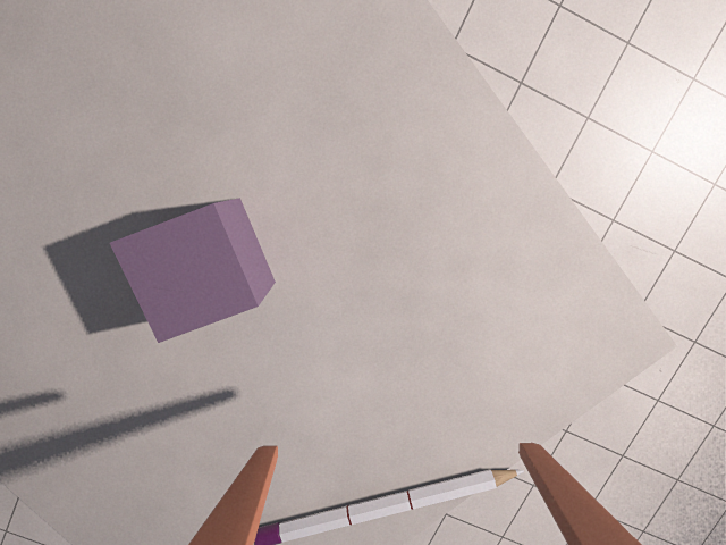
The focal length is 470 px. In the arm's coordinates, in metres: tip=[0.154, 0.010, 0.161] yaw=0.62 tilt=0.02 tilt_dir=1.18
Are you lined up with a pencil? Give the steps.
Pencil: pixel (382, 506)
Where the gripper would land: (378, 334)
Gap right in the picture ≈ 0.002 m
Gap up in the picture ≈ -0.089 m
Picture right, in the arm's axes = (cos(yaw), sin(yaw)) = (cos(0.62), sin(0.62)) = (0.814, 0.581)
Picture up, in the arm's axes = (-sin(yaw), cos(yaw)) = (-0.581, 0.814)
Move = gap right * picture right + gap up * picture up = 0.002 * (0.814, 0.581) + (-0.089) * (-0.581, 0.814) = (0.053, -0.071) m
Target = tip + move = (0.154, 0.010) + (0.053, -0.071) = (0.207, -0.061) m
Length of the move = sqrt(0.053^2 + (-0.071)^2) = 0.089 m
Lined up (within 0.02 m)? 0.089 >= 0.02, so no
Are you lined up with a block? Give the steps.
Block: pixel (195, 268)
Where the gripper would land: (378, 334)
Gap right in the picture ≈ -0.072 m
Gap up in the picture ≈ 0.043 m
Picture right, in the arm's axes = (cos(yaw), sin(yaw)) = (cos(0.62), sin(0.62)) = (0.814, 0.581)
Picture up, in the arm's axes = (-sin(yaw), cos(yaw)) = (-0.581, 0.814)
Move = gap right * picture right + gap up * picture up = -0.072 * (0.814, 0.581) + 0.043 * (-0.581, 0.814) = (-0.084, -0.007) m
Target = tip + move = (0.154, 0.010) + (-0.084, -0.007) = (0.070, 0.003) m
Length of the move = sqrt((-0.084)^2 + (-0.007)^2) = 0.084 m
Lined up (within 0.02 m)? 0.084 >= 0.02, so no
